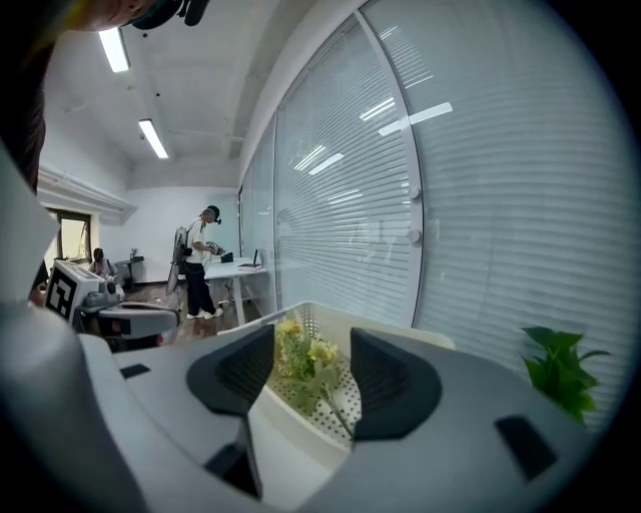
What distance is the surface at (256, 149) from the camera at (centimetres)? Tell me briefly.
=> Looks like 178.6 cm.
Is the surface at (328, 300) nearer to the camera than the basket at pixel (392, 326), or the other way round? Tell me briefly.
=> The basket at pixel (392, 326).
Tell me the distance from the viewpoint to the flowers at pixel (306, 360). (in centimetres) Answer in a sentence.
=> That's 26.6 cm.
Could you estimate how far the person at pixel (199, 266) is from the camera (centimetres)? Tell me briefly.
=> Approximately 177.0 cm.
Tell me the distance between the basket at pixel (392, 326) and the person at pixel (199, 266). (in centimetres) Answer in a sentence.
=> That's roughly 228.3 cm.
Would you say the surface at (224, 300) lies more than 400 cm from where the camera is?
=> no
